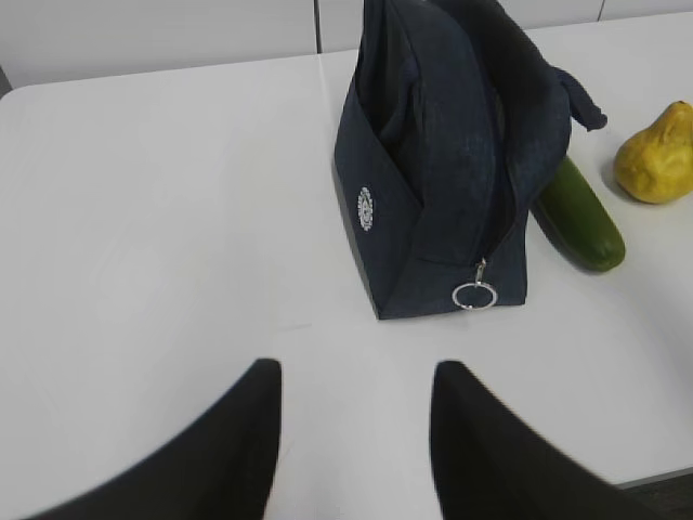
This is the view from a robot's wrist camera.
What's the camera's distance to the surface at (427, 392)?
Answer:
346 millimetres
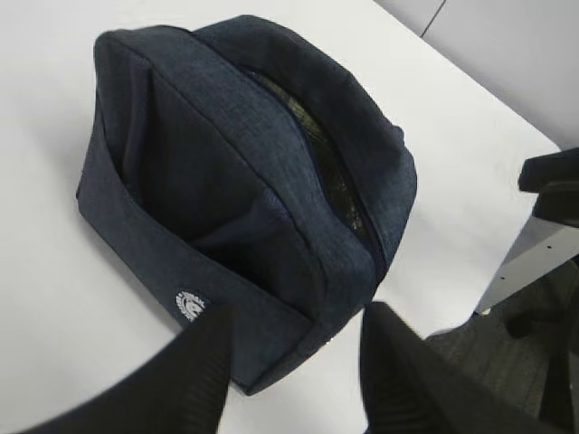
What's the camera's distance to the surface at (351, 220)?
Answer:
288 millimetres
